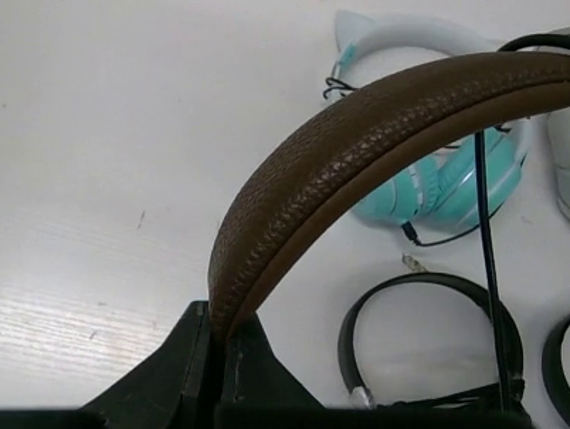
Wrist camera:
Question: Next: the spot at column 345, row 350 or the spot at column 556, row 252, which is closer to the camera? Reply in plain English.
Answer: The spot at column 345, row 350 is closer to the camera.

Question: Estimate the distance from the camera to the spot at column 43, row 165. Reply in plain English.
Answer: I'd estimate 45.9 cm.

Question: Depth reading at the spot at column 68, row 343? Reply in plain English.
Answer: Looks like 42.4 cm.

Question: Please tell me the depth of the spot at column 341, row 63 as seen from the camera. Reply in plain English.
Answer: Its depth is about 49.0 cm.

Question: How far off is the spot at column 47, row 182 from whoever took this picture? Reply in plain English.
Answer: 45.6 cm or so.

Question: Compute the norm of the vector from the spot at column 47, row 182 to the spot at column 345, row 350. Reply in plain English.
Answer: That's roughly 28.0 cm.

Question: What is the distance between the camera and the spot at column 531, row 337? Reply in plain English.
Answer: Maybe 48.5 cm.

